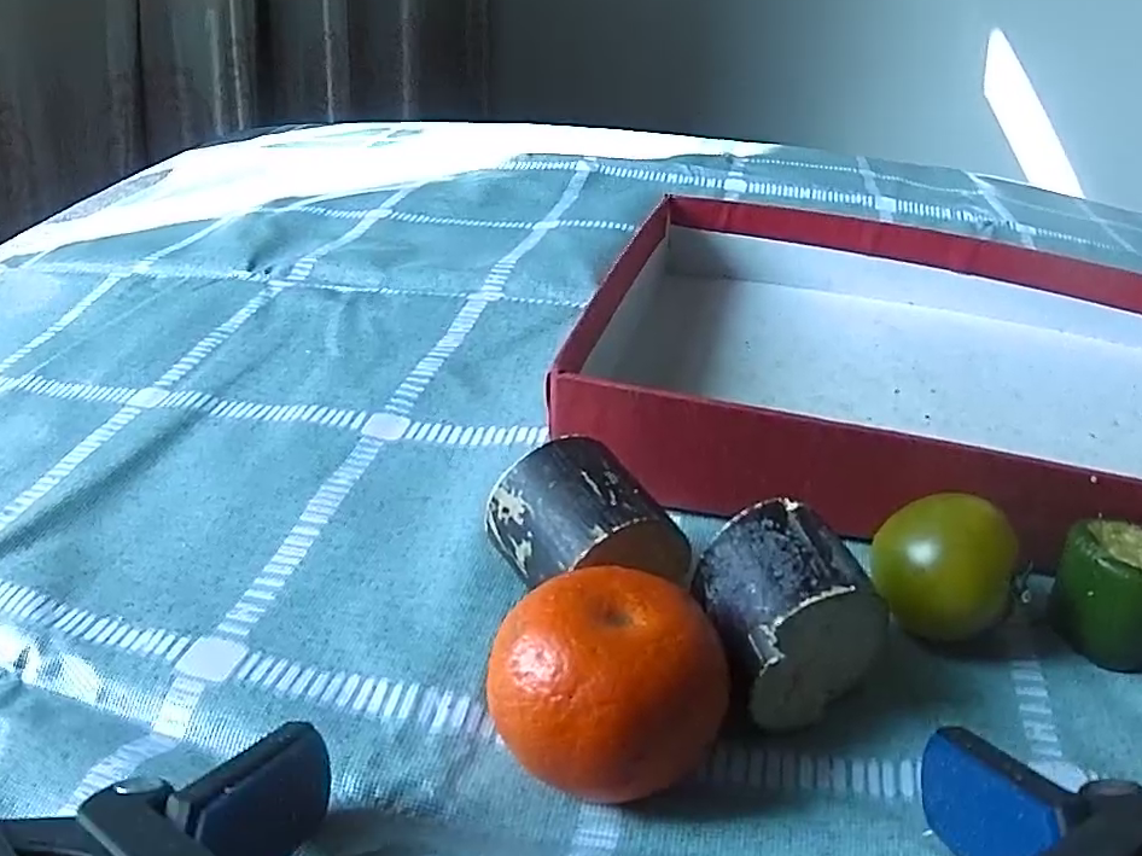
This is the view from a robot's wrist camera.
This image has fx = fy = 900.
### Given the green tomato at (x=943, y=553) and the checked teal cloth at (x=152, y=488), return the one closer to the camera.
The green tomato.

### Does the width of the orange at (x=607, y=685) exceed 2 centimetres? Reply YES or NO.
YES.

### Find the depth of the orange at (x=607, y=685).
~14.7 centimetres.

